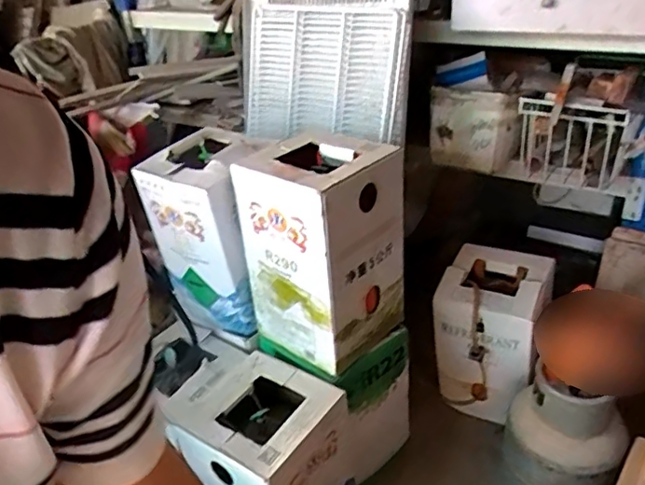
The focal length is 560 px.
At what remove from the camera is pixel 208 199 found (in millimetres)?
1130

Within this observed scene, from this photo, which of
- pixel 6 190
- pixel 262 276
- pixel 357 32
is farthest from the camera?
pixel 357 32

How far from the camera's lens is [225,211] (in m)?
1.152

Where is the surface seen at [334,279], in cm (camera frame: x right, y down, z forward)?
(2.2, 6.9, 105.6)

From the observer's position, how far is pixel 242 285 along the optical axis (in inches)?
49.87

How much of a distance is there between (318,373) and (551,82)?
94.0 centimetres

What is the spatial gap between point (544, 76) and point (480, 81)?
166 millimetres

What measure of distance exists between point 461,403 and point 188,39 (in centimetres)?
187.4

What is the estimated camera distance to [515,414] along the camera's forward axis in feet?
4.039

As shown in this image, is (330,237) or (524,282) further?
(524,282)

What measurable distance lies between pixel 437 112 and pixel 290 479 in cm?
104.6

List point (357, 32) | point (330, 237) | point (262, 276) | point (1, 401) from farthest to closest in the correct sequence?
point (357, 32) > point (262, 276) > point (330, 237) > point (1, 401)

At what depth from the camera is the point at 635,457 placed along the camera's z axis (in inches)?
45.08

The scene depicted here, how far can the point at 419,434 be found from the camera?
1510mm

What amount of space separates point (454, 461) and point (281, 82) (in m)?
1.093

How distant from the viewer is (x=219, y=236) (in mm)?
1169

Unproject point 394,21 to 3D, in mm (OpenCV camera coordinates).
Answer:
(167, -510, 1301)

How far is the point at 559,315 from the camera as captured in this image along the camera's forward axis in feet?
5.806

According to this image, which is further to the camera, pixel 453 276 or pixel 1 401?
pixel 453 276

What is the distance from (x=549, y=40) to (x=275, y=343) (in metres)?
1.019

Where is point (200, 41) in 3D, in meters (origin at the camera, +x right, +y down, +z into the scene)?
(-0.522, -0.861, 2.412)

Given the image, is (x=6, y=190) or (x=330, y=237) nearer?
(x=6, y=190)

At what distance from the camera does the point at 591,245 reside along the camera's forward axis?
6.142 feet
